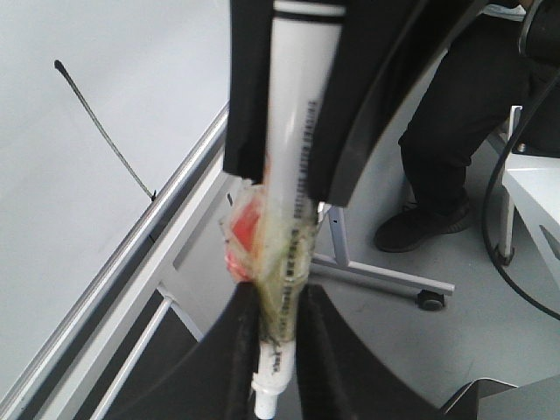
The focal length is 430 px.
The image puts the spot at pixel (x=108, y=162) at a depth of thirty-five centimetres.
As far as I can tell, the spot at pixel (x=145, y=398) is seven centimetres from the camera.
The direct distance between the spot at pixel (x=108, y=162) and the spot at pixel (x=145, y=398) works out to thirty-one centimetres.
